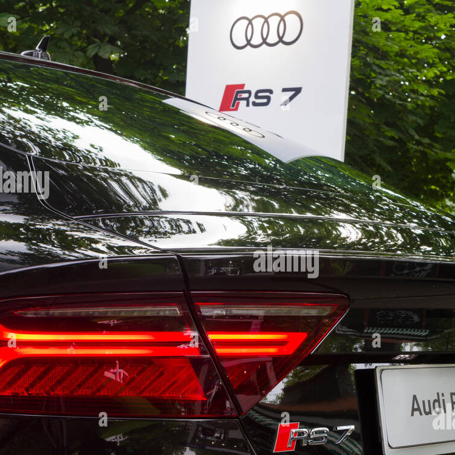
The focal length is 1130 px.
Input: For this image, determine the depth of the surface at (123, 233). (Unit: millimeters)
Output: Approx. 1348 mm
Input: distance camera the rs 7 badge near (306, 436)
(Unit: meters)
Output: Approx. 1.374 m
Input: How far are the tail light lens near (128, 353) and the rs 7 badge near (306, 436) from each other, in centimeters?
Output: Approx. 24.3 cm
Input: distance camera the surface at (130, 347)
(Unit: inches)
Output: Approx. 51.0 in
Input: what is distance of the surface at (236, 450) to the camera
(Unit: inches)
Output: Approx. 51.8 in
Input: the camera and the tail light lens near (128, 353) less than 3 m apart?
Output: Yes
